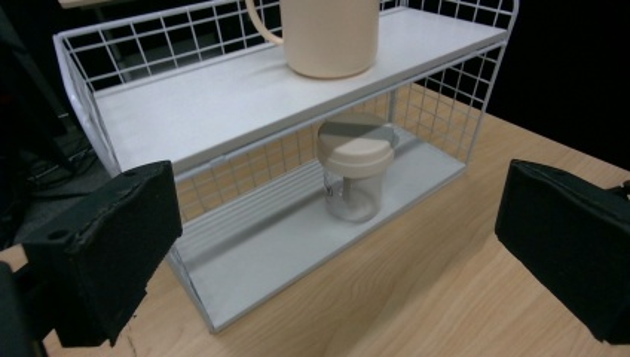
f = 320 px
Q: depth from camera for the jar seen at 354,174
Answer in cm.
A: 32.5 centimetres from the camera.
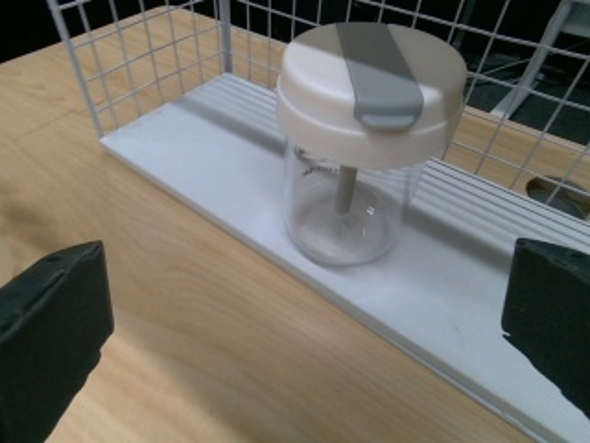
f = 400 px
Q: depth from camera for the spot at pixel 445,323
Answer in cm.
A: 21.3 centimetres from the camera.
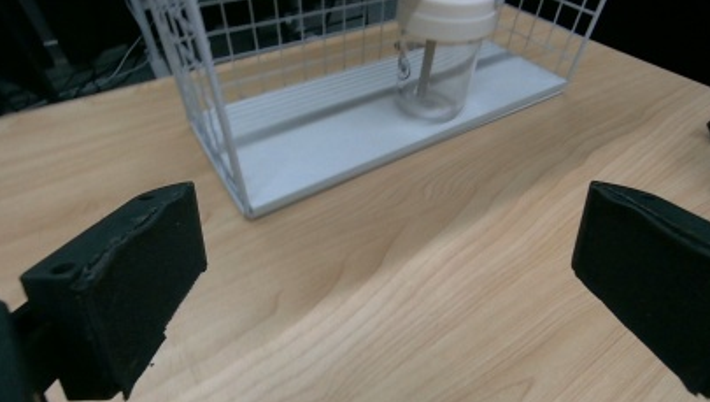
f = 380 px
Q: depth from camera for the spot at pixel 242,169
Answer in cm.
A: 32.4 centimetres from the camera.
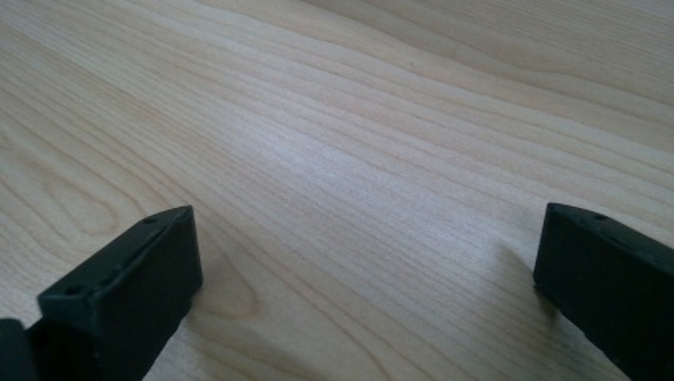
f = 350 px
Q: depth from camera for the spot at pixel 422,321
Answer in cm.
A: 9.2 centimetres from the camera.
